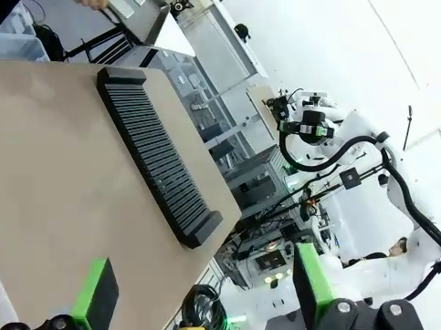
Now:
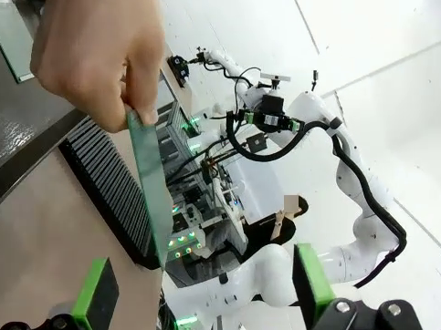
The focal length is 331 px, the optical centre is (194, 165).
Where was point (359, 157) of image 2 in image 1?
[405, 168]
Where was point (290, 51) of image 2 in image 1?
[392, 90]
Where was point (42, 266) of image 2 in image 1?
[89, 211]
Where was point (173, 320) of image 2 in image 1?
[224, 316]
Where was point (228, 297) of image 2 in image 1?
[276, 301]
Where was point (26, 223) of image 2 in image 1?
[85, 182]
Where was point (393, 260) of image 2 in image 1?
[439, 271]
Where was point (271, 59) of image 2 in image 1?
[374, 100]
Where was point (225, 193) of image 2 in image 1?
[321, 230]
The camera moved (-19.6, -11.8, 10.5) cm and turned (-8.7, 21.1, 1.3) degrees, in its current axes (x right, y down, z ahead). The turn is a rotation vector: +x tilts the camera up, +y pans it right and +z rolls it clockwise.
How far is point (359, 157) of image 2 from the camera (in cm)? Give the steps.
In image 1: (405, 168)
Lens distortion: too large to triangulate
Depth ≈ 84.5 cm
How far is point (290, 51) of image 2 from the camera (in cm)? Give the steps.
In image 1: (392, 90)
Lens distortion: too large to triangulate
Depth ≈ 408.8 cm
